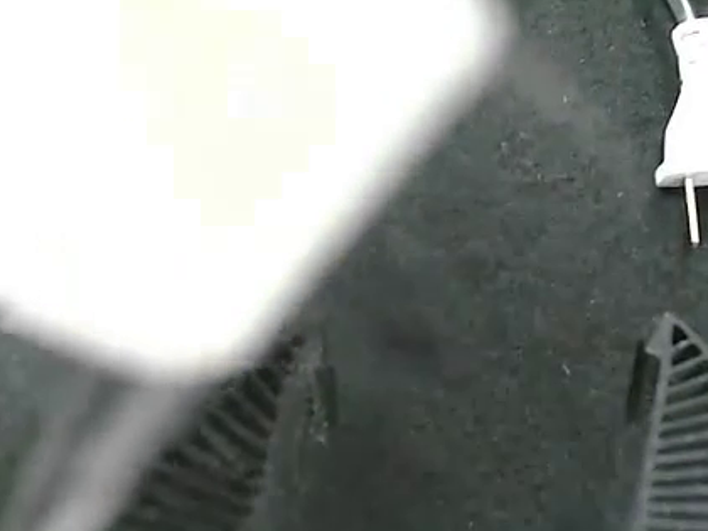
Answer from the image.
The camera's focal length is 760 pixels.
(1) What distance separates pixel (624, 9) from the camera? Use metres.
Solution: 0.184 metres
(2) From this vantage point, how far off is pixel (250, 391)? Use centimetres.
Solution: 11.1 centimetres
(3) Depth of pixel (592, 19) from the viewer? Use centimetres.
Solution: 18.3 centimetres
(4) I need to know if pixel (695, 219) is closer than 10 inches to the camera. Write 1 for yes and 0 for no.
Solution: 1
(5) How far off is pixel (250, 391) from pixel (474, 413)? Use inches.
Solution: 2.4 inches
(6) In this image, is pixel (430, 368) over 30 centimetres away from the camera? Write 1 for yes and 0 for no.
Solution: 0
